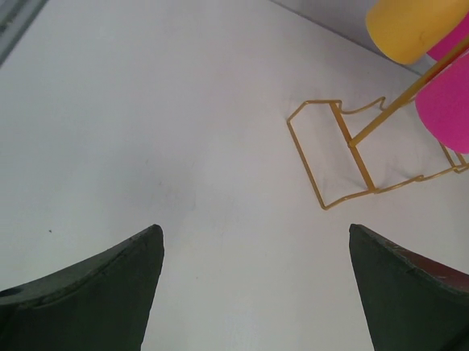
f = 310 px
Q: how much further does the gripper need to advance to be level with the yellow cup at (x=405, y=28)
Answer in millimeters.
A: Approx. 248mm.
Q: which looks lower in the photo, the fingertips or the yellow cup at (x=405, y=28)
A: The fingertips.
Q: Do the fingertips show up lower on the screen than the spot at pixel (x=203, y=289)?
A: No.
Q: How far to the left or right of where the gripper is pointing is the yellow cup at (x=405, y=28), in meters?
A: Right: 0.151m.
